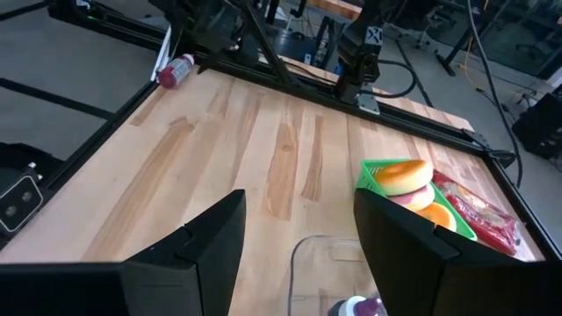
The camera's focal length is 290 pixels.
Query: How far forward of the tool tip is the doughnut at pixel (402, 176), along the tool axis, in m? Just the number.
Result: 0.267
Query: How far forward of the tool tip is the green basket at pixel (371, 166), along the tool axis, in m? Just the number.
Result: 0.314
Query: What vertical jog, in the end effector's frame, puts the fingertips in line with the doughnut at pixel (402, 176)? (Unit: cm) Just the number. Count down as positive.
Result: 11.2
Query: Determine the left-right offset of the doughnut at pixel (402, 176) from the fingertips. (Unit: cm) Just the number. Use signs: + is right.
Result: 16.1
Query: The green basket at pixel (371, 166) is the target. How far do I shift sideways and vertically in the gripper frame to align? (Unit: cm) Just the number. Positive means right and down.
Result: [13.2, 11.6]
